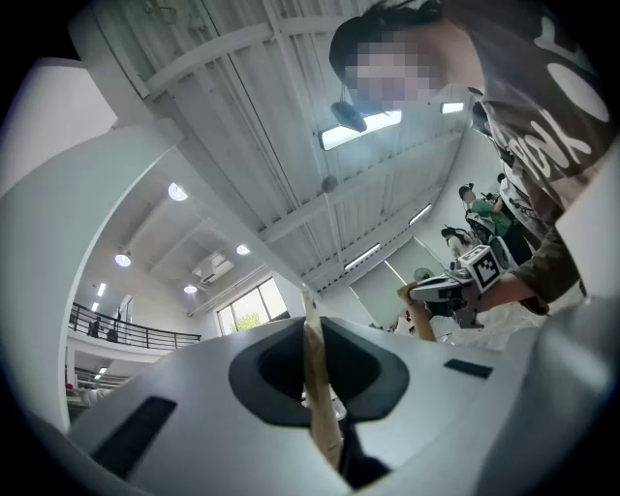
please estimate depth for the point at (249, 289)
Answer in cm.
603.7
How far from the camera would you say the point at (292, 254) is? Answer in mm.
2732
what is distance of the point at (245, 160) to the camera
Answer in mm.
1243
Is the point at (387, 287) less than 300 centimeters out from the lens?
No
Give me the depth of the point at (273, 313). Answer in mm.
5374
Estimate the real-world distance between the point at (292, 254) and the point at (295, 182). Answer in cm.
139.1
